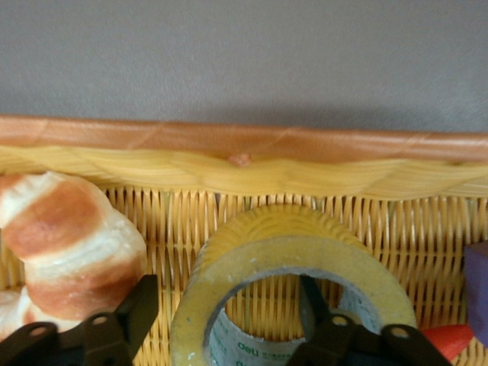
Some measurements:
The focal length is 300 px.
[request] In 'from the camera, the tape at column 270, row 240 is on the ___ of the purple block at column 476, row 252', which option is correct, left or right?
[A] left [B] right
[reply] A
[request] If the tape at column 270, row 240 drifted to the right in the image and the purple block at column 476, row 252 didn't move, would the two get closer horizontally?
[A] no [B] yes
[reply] B
